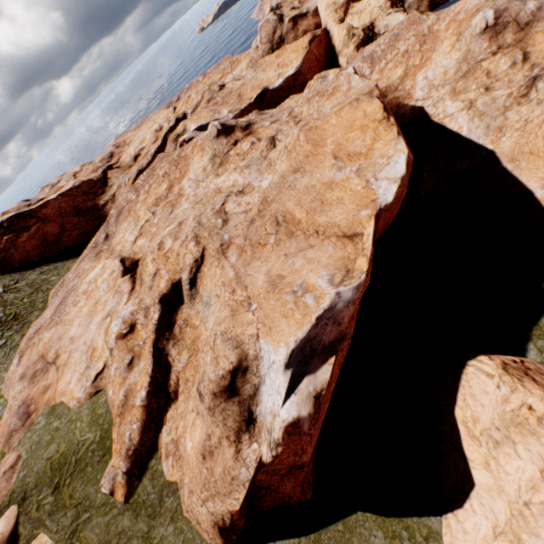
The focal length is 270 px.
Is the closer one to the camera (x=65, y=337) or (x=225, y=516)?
(x=225, y=516)

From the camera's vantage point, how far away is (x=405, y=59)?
29.9 metres

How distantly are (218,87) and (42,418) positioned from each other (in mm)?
52667

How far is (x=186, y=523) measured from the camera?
1389cm

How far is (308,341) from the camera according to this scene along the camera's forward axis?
12.6m

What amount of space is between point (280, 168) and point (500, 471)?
21449mm

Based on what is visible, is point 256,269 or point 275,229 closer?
point 256,269

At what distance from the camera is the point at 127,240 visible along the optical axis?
3148cm

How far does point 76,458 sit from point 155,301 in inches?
414

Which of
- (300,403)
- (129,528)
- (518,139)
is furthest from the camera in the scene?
(518,139)

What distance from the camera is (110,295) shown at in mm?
24516

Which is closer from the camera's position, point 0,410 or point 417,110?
point 0,410

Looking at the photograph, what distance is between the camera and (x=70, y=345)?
23656 millimetres

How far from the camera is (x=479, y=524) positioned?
10.6 meters

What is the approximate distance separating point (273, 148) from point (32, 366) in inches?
1146

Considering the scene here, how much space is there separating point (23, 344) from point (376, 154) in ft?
113

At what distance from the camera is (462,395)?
13.1m

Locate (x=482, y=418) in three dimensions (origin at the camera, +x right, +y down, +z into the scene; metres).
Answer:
(9.38, 6.54, 12.12)

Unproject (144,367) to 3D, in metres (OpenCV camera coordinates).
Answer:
(-8.35, 6.24, 17.75)

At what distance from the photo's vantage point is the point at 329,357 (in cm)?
1249

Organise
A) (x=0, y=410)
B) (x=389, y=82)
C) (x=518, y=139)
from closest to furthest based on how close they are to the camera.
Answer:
(x=518, y=139), (x=0, y=410), (x=389, y=82)

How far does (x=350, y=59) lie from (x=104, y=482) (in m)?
52.3

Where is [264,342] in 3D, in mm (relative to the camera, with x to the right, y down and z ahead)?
(-348, 3378, 13102)
